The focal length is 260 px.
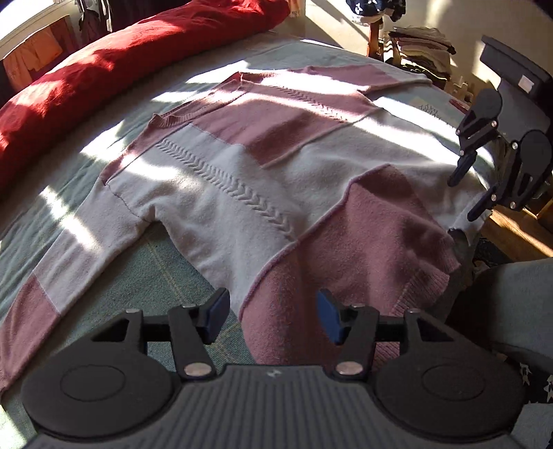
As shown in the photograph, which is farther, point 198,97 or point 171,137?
point 198,97

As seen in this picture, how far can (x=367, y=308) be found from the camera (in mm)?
101

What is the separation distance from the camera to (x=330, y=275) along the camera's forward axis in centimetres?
25.2

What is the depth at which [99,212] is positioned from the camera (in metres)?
0.32

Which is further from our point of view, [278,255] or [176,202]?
[176,202]

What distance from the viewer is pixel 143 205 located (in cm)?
31.4

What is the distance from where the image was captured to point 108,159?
388 millimetres

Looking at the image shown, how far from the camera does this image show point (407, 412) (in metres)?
0.04

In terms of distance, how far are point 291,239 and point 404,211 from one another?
139 millimetres

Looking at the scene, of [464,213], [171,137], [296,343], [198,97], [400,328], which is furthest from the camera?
[198,97]

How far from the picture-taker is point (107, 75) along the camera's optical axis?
0.45 m

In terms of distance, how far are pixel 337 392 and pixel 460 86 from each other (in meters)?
1.71

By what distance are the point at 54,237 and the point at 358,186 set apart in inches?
18.42

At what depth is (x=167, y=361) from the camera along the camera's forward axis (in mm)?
216

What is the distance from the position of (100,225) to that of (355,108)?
45.7 centimetres

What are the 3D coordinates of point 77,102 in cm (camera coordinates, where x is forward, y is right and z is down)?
(42.8, -47.9, -31.9)

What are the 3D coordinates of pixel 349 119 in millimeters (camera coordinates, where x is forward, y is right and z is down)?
(388, 127, -190)

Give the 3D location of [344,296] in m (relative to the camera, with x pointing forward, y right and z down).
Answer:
(0.240, 0.069, 0.061)

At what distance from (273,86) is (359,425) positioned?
53.6cm

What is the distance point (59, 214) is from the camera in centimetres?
33.0

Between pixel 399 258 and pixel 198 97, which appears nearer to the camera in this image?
pixel 399 258

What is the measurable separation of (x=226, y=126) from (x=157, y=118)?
146 millimetres

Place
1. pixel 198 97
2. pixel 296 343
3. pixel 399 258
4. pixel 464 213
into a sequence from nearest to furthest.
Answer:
pixel 296 343 < pixel 399 258 < pixel 464 213 < pixel 198 97
